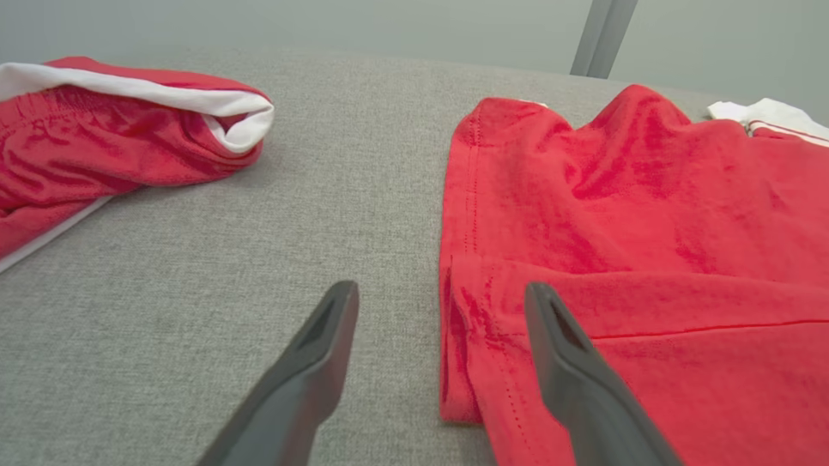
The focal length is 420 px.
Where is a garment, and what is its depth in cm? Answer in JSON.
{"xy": [48, 136], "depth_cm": 17.4}
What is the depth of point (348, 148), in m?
0.244
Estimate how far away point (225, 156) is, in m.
0.200
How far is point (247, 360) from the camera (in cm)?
15.1
